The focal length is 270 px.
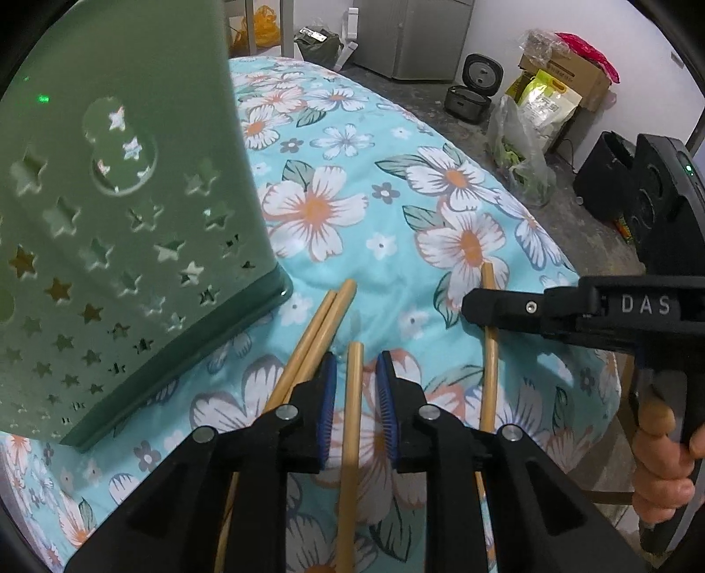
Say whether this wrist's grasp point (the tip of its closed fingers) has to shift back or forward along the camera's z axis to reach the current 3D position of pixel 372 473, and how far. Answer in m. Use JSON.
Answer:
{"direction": "back", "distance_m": 0.033}

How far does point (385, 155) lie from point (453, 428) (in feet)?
0.585

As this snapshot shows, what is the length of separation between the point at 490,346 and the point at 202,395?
0.141 m

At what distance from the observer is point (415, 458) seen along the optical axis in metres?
0.061

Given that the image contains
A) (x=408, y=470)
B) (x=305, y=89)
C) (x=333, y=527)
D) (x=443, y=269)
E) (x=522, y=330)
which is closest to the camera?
(x=408, y=470)

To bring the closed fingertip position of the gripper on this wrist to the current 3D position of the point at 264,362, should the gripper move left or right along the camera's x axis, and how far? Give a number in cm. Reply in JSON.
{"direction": "left", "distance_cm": 4.0}

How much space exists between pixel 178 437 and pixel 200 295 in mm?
70

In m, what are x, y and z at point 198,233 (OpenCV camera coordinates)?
(-0.047, -0.020, 0.072)

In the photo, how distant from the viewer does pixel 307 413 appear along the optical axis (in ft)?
0.258

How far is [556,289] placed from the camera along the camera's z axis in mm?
89

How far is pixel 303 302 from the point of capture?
0.130 meters

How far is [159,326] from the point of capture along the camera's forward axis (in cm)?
8.6

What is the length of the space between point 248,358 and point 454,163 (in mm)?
192

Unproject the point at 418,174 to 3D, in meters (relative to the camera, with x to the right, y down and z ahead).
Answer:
(0.046, -0.085, 0.171)

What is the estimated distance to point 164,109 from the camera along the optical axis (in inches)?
1.45

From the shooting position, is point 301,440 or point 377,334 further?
point 377,334

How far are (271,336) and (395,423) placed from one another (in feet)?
0.235

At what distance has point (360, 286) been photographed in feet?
0.441

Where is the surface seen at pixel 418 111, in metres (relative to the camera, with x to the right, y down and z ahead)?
(0.359, -1.008, 1.197)

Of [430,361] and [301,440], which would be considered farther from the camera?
[430,361]

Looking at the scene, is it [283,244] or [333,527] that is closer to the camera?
[333,527]

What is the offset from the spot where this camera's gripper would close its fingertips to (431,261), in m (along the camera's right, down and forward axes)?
(0.043, -0.054, 0.012)

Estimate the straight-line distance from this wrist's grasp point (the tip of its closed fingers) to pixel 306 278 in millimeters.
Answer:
50

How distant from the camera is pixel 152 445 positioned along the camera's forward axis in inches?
3.57

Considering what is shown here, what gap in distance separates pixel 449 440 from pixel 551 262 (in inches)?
6.31

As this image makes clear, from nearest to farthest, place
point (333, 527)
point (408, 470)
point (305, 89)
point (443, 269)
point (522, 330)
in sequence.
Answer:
point (408, 470), point (333, 527), point (522, 330), point (443, 269), point (305, 89)

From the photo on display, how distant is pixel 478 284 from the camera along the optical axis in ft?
0.455
